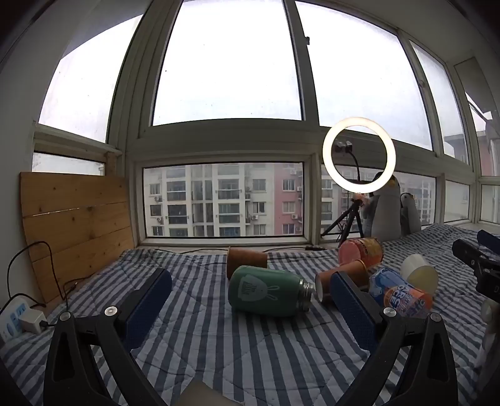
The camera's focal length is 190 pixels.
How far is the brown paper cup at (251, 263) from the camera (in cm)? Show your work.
Real size ~ 8.4 cm
Edges: (226, 263), (267, 264)
Apparent size = sqrt((267 - 226)**2 + (264 - 263)**2) = 41 px
Distance from the camera = focal length * real size / apparent size = 190 * 8.4 / 41 = 38.9 cm
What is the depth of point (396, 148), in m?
0.635
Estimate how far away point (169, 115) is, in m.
0.625
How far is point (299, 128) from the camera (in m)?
0.633
